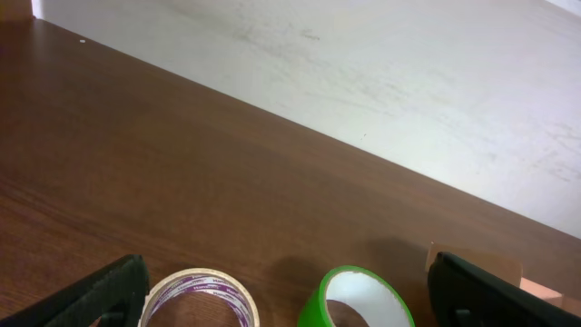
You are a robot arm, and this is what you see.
how to center the jaws on the green tape roll at [351, 286]? left or right, up or down, how much
(Unit: meters) right: 0.058, down: 0.160
how far to the white tape roll at [198, 280] from the fingertips
(Unit: meters) Digits only. 0.183
what's the forward distance to the green tape roll at [351, 286] from the fingertips along the approach axis
(Unit: meters) Digits only. 0.133
